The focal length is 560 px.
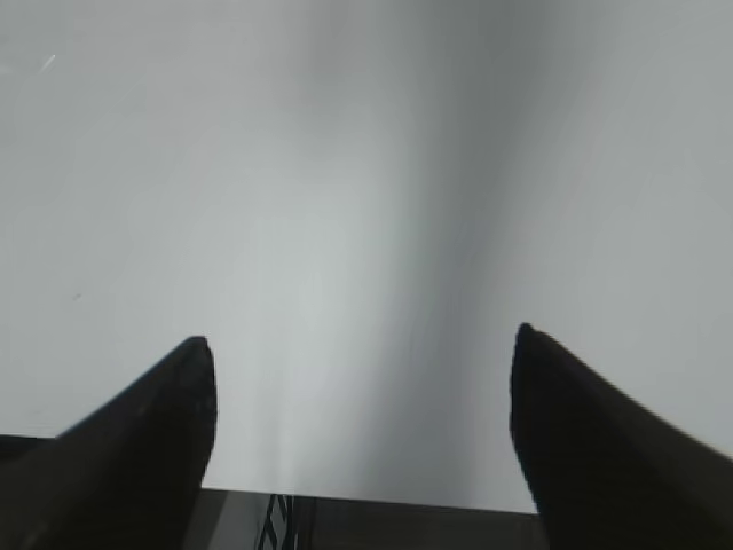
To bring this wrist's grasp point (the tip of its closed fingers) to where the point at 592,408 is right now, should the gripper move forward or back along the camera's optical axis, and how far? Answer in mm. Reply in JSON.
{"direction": "back", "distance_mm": 34}

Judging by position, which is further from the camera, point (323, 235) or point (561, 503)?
point (323, 235)

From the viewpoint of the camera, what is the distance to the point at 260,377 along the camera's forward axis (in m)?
0.311

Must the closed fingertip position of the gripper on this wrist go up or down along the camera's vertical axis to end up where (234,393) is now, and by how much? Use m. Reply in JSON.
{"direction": "down", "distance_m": 0.052}

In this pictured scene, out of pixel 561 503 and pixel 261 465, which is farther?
pixel 261 465

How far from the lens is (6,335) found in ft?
0.988

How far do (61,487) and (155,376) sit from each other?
0.031 meters

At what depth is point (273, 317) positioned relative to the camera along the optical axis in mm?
301

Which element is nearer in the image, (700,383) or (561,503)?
(561,503)

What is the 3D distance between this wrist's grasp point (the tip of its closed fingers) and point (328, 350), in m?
0.189

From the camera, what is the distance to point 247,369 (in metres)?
0.309

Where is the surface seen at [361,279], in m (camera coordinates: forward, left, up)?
(0.296, 0.004, -0.013)

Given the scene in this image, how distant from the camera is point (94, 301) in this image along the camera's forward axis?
297mm

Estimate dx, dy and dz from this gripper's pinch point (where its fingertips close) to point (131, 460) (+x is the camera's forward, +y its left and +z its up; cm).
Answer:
(-4.1, 3.2, -0.4)

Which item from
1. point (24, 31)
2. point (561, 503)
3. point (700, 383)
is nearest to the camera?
point (561, 503)

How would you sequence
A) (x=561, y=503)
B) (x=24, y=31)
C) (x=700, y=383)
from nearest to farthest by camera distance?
(x=561, y=503) < (x=24, y=31) < (x=700, y=383)

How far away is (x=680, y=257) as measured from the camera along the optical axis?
295 millimetres

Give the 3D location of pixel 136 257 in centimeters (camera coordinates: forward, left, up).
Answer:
(29.0, 11.9, -0.2)

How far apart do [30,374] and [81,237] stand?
8.6 centimetres

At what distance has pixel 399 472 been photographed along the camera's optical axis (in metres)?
0.330

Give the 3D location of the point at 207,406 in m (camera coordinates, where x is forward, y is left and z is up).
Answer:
(0.113, 0.032, -0.030)

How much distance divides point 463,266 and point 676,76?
13.5 centimetres

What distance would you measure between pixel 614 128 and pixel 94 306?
0.279m

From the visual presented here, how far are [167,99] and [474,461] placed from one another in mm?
256

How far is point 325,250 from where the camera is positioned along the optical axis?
291 millimetres

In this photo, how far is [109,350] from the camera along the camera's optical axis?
30.4 centimetres

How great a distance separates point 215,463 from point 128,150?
0.593 feet
